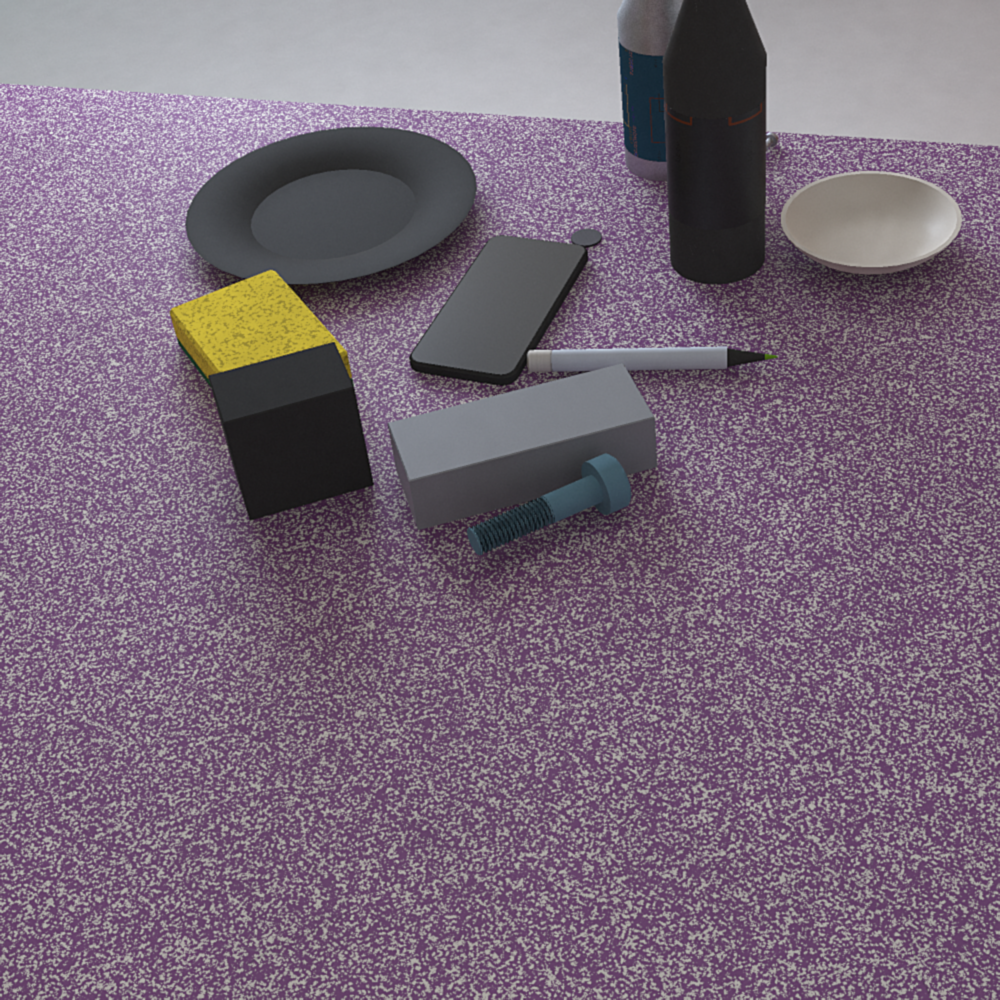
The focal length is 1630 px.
depth of the phone located at (499,310)
Report lengths in m. Number only.
1.005
Compared with the bowl located at (871,221), is the spot at pixel (178,96) farther from the camera? Write 1 for yes and 0 for no.
1
Estimate the camera's range to the marker located at (641,358). Report lengths in m. Number only.
0.951
Check whether the distance from the camera to the block located at (520,444) is below 0.4 m. Write 1 for yes and 0 for no.
0
Estimate how far the block located at (520,444) lies from the phone located at (499,310) in the physical scene. Report lengths in m. Number only.
0.167
How far does the spot at pixel (277,90) lie from the point of view of this shot (m)? Number only.
3.257
Taking depth into account, what's the distance between the bowl located at (871,221) and the marker located at (641,358) (m)? Number only.
0.205
Is the camera closer to the spot at pixel (257,88) than to the spot at pixel (971,646)? Write 1 for yes and 0 for no.
0
